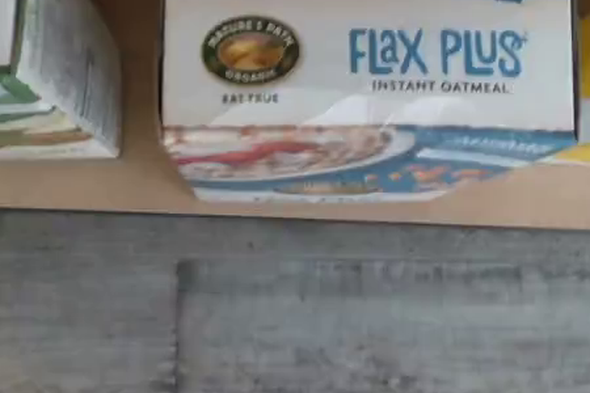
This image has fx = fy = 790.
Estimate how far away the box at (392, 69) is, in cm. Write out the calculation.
Physical size: about 12.2 cm
Opposite edges: (163, 69), (573, 69)
Apparent size = 573 - 163 = 410 px
Distance = focal length * physical size / apparent size = 790 * 12.2 / 410 = 23.5 cm
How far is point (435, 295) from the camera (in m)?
0.504
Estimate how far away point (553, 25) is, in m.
0.237
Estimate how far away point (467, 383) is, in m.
0.497
